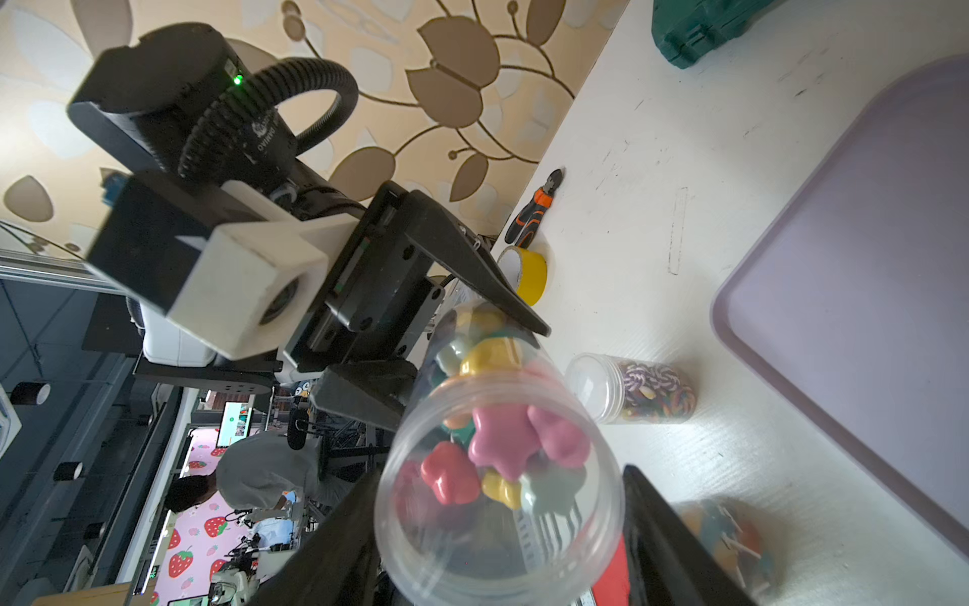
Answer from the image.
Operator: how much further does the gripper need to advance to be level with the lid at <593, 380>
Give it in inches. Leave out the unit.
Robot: 6.1
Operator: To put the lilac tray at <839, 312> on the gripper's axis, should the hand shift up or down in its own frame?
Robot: down
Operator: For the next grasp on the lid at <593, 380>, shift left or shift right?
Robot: right
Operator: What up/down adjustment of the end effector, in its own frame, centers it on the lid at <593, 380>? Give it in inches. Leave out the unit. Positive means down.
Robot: 3.5
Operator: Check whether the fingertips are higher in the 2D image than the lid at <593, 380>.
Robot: no
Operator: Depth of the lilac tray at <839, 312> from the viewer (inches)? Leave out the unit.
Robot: 9.4
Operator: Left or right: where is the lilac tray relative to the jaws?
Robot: right
